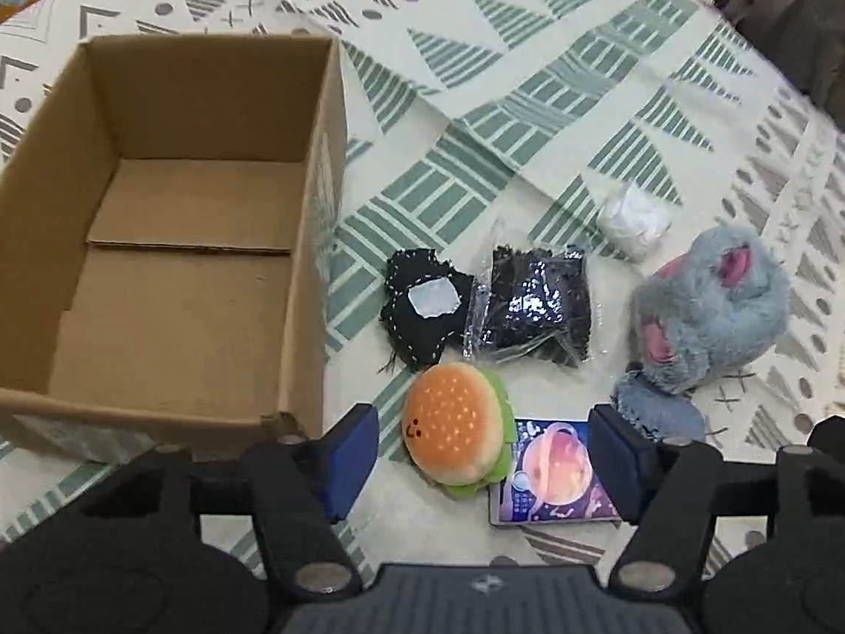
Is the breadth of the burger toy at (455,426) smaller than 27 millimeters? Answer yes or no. no
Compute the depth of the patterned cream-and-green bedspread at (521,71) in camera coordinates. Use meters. around 0.417 meters
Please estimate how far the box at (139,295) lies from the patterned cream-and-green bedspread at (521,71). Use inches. around 12.6 inches
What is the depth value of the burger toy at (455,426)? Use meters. around 0.238 meters
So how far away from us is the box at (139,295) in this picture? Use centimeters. around 25.5 centimeters
